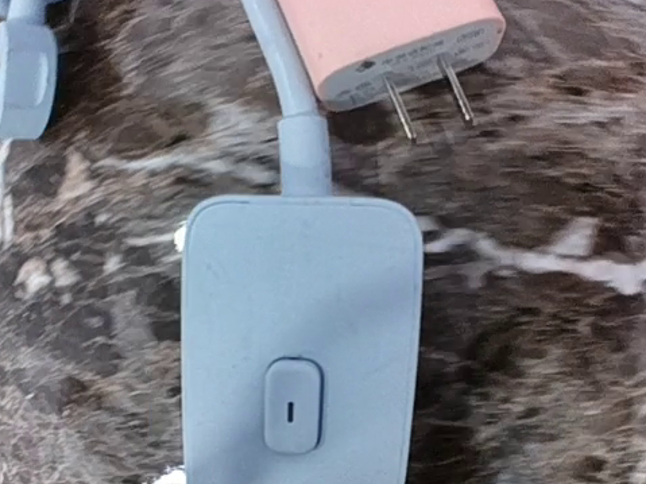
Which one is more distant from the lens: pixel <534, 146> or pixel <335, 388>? pixel <534, 146>
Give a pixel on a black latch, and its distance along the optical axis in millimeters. not in the image
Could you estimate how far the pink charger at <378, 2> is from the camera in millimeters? 81
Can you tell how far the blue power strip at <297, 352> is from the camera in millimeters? 80
